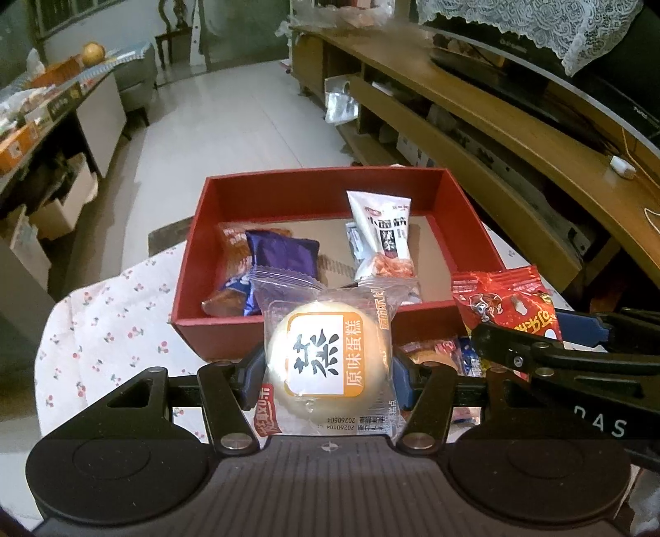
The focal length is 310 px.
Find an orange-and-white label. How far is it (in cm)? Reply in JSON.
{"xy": [326, 343], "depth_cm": 12.0}
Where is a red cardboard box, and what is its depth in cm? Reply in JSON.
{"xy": [452, 239], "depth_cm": 33.4}
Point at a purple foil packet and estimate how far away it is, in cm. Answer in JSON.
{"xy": [273, 250], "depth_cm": 27.5}
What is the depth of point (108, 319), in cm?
26.8
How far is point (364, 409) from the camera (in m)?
0.114
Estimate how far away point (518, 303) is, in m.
0.149
